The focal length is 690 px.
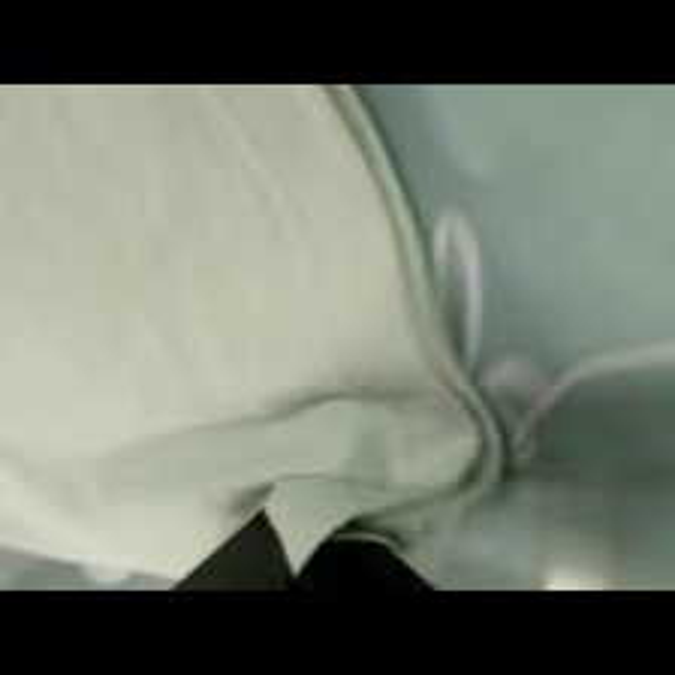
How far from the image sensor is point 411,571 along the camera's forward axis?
0.457 ft

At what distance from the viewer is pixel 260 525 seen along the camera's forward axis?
16.4 cm

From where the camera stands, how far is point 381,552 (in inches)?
5.83

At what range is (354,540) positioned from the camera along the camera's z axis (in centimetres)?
15.4

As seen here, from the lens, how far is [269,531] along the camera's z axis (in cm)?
16.0
